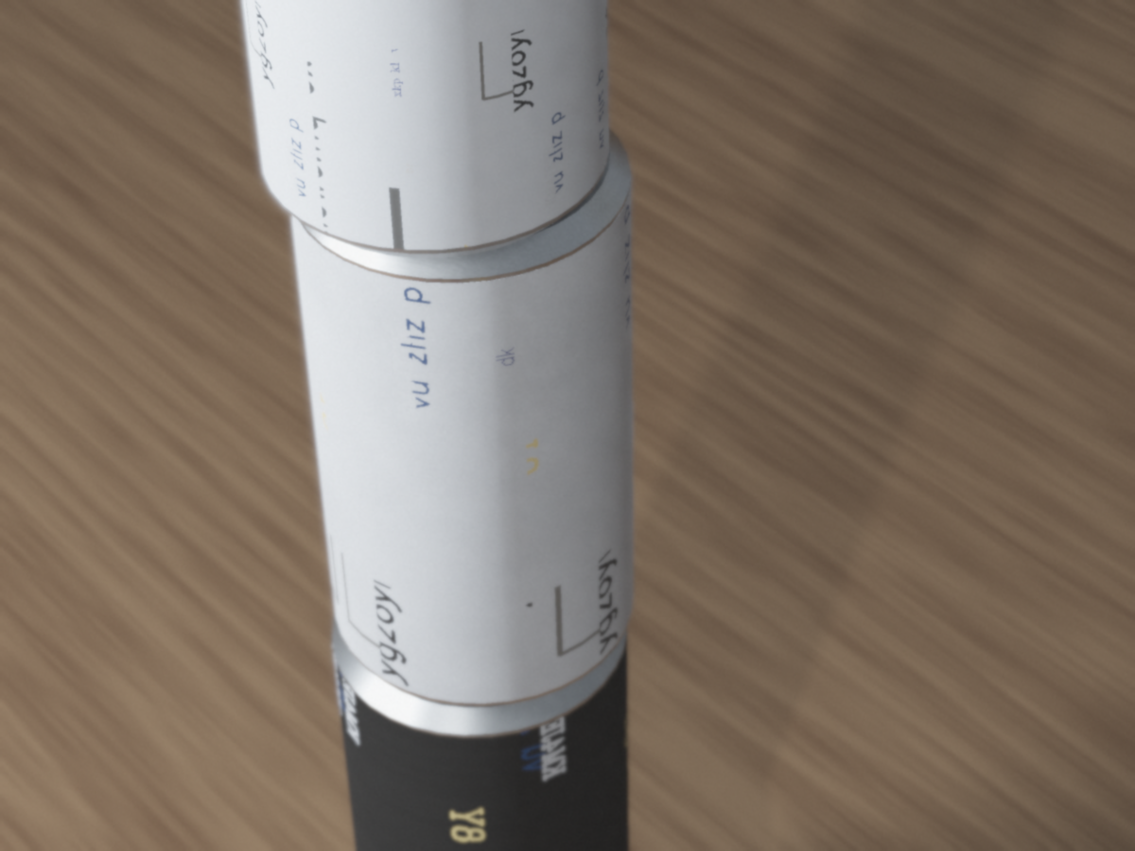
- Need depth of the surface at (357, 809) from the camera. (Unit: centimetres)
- It's roughly 60.1 centimeters from the lens.
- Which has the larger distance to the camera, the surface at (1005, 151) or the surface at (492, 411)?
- The surface at (1005, 151) is more distant.
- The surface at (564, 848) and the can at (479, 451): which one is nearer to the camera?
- That would be the can at (479, 451).
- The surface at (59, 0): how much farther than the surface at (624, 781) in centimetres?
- Around 54.3 centimeters, I think.
